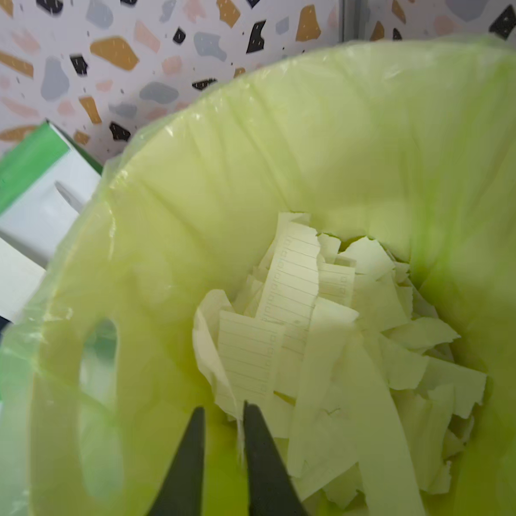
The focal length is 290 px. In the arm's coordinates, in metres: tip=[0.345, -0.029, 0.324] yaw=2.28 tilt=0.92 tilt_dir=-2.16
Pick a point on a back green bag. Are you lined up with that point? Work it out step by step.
Back green bag: at (472, 153)
Going straight down, the gripper lands at: (297, 403)
Error right in the picture: about 0.111 m
Error up in the picture: about 0.110 m
Picture right, in the arm's axes = (cos(yaw), sin(yaw)) = (cos(2.28), sin(2.28)) = (-0.651, 0.759)
Picture up, in the arm's axes = (-sin(yaw), cos(yaw)) = (-0.759, -0.651)
Move = error right * picture right + error up * picture up = 0.111 * (-0.651, 0.759) + 0.110 * (-0.759, -0.651) = (-0.156, 0.013) m
Goal = tip + move = (0.345, -0.029) + (-0.156, 0.013) = (0.189, -0.016) m
Length of the move = sqrt((-0.156)^2 + 0.013^2) = 0.157 m
Lined up (within 0.02 m)? 0.157 >= 0.02, so no
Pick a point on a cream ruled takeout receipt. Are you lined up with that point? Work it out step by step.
Cream ruled takeout receipt: at (325, 345)
Going straight down, the gripper lands at: (297, 403)
Error right in the picture: about 0.028 m
Error up in the picture: about 0.042 m
Picture right, in the arm's axes = (cos(yaw), sin(yaw)) = (cos(2.28), sin(2.28)) = (-0.651, 0.759)
Picture up, in the arm's axes = (-sin(yaw), cos(yaw)) = (-0.759, -0.651)
Move = error right * picture right + error up * picture up = 0.028 * (-0.651, 0.759) + 0.042 * (-0.759, -0.651) = (-0.050, -0.006) m
Goal = tip + move = (0.345, -0.029) + (-0.050, -0.006) = (0.295, -0.035) m
Length of the move = sqrt((-0.050)^2 + (-0.006)^2) = 0.050 m
Lined up (within 0.02 m)? 0.050 >= 0.02, so no
